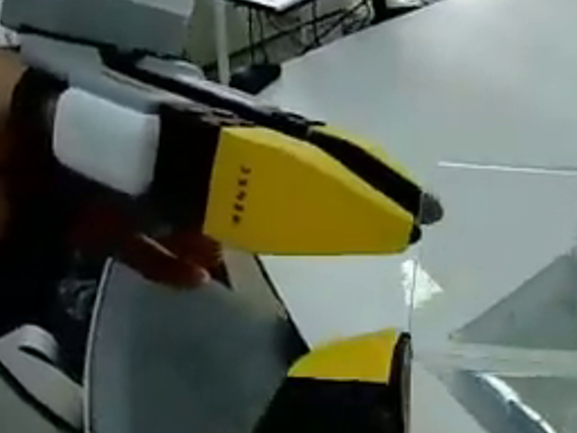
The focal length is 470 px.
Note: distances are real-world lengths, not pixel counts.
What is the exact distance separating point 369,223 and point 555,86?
55.7 cm

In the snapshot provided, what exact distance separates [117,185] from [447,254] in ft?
0.279

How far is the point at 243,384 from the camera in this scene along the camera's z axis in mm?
337

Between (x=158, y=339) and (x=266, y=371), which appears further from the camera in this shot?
(x=266, y=371)

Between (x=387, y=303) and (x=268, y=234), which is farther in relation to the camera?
(x=387, y=303)

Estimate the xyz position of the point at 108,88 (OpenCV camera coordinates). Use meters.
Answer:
(-0.049, -0.029, 0.114)

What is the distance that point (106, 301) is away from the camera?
0.288m

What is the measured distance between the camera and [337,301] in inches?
16.42

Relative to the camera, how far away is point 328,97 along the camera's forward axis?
681 millimetres

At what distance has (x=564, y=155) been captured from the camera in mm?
437

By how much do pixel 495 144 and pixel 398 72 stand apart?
0.787 ft

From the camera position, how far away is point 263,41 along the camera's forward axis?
2.689 meters

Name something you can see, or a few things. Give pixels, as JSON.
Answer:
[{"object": "clear divider", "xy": [506, 330]}]

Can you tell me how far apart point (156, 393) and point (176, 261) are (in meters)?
0.131

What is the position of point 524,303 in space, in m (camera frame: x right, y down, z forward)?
(0.054, 0.023, 0.101)

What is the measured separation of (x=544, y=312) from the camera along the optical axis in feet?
0.324

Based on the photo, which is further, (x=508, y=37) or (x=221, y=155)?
(x=508, y=37)

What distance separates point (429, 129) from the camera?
0.549 meters
